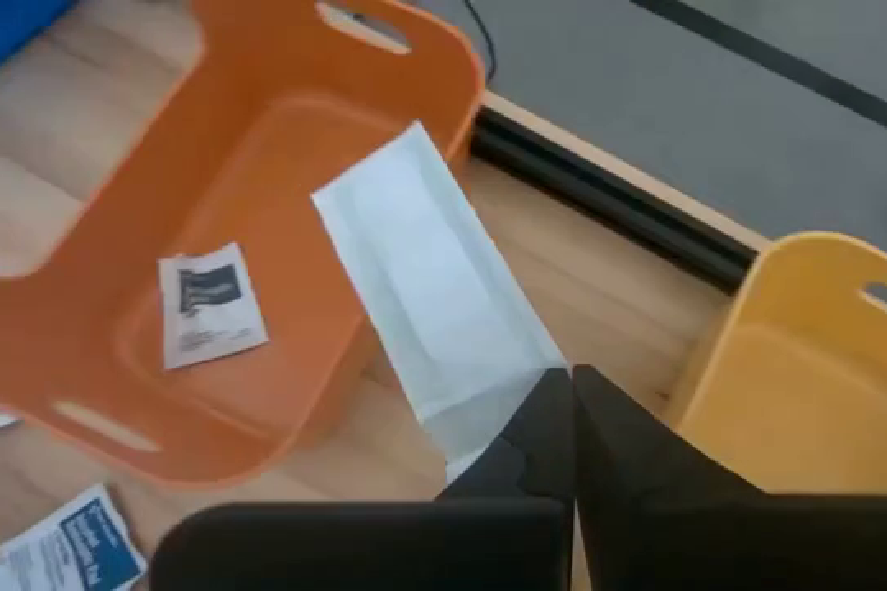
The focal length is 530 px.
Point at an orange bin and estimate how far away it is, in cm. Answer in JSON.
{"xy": [261, 181], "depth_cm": 28.2}
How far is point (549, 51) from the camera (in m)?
1.258
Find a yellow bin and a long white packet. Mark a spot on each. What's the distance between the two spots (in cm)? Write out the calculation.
Yellow bin: at (853, 386), depth ≈ 26.2 cm
Long white packet: at (436, 270), depth ≈ 12.1 cm
Gap in the image plane ≈ 19.1 cm
Depth gap = 26.2 - 12.1 = 14.1 cm
Distance = √(gap in the image plane² + depth gap²) = √(19.1² + 14.1²) = 23.7 cm
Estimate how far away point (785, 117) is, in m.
1.226
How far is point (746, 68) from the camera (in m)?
1.260
